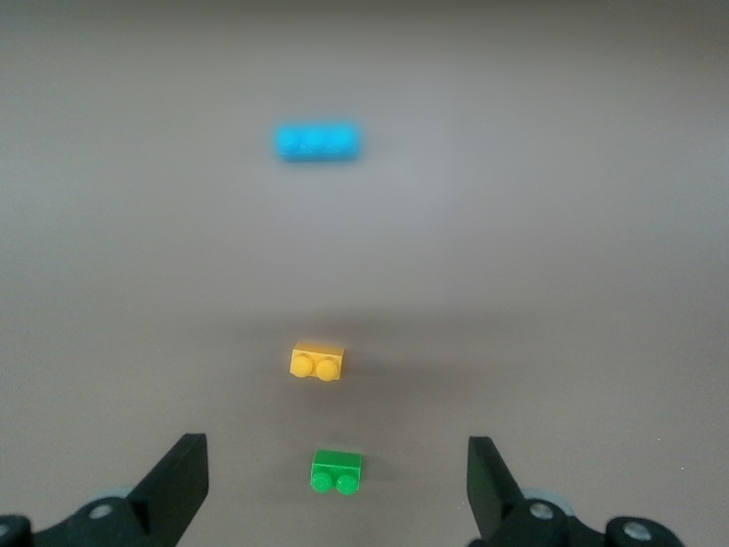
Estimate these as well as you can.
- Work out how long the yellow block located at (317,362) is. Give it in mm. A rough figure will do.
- Roughly 61 millimetres
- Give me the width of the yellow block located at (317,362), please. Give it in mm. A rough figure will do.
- Roughly 37 millimetres
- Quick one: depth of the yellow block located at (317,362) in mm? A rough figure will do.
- Roughly 549 millimetres
